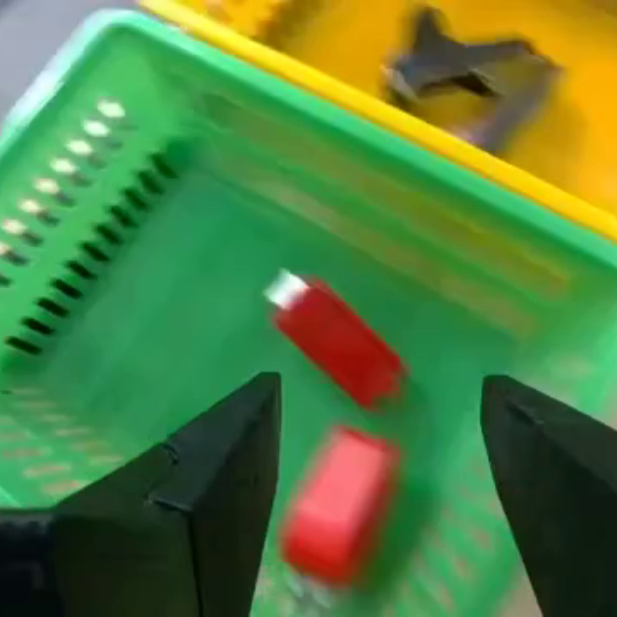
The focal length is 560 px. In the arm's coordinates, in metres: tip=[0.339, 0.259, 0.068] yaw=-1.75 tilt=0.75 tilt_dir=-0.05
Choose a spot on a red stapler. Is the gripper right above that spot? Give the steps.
Red stapler: at (335, 340)
Where the gripper would land: (392, 443)
Gap right in the picture ≈ -0.014 m
Gap up in the picture ≈ 0.026 m
Picture right, in the arm's axes = (cos(yaw), sin(yaw)) = (cos(-1.75), sin(-1.75)) = (-0.178, -0.984)
Picture up, in the arm's axes = (-sin(yaw), cos(yaw)) = (0.984, -0.178)
Move = gap right × picture right + gap up × picture up = -0.014 × (-0.178, -0.984) + 0.026 × (0.984, -0.178) = (0.028, 0.009) m
New position = tip + move = (0.339, 0.259) + (0.028, 0.009) = (0.367, 0.268) m
Length of the move = √(0.028² + 0.009²) = 0.029 m
Lined up (within 0.02 m)? 0.029 ≥ 0.02, so no
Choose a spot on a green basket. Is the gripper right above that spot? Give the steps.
Green basket: at (40, 273)
Where the gripper would land: (392, 443)
Gap right in the picture ≈ -0.099 m
Gap up in the picture ≈ 0.048 m
Picture right, in the arm's axes = (cos(yaw), sin(yaw)) = (cos(-1.75), sin(-1.75)) = (-0.178, -0.984)
Picture up, in the arm's axes = (-sin(yaw), cos(yaw)) = (0.984, -0.178)
Move = gap right × picture right + gap up × picture up = -0.099 × (-0.178, -0.984) + 0.048 × (0.984, -0.178) = (0.065, 0.089) m
New position = tip + move = (0.339, 0.259) + (0.065, 0.089) = (0.404, 0.348) m
Length of the move = √(0.065² + 0.089²) = 0.110 m
Lined up (within 0.02 m)? 0.110 ≥ 0.02, so no
